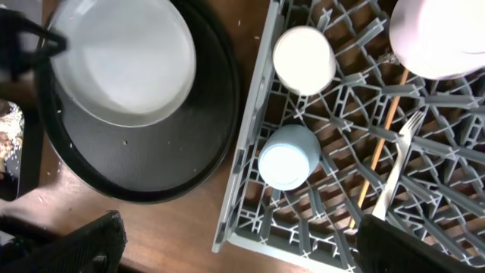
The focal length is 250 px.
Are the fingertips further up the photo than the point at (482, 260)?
yes
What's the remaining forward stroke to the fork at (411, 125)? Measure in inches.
8.8
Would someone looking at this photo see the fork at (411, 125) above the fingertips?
yes
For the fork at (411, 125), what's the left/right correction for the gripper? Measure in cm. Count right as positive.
22.0
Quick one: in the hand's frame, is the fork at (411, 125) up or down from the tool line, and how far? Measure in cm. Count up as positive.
-4.8
